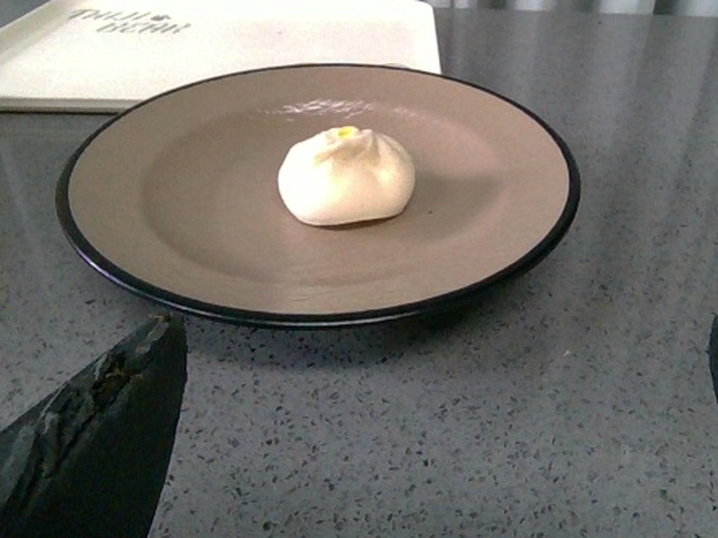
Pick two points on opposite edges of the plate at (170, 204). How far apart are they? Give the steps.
Actual size ≈ 21.0 cm
Edge pixels: (57, 196), (577, 196)
Apparent size = 577 − 57 = 520 px
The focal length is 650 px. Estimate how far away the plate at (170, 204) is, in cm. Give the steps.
Depth = focal length × actual size ÷ apparent size = 650 × 21.0 ÷ 520 = 26.2 cm
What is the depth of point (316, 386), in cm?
23.6
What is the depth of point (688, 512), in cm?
19.4
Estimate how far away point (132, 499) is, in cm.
8.4
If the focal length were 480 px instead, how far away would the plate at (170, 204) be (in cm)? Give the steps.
Depth = focal length × actual size ÷ apparent size = 480 × 21.0 ÷ 520 = 19.4 cm
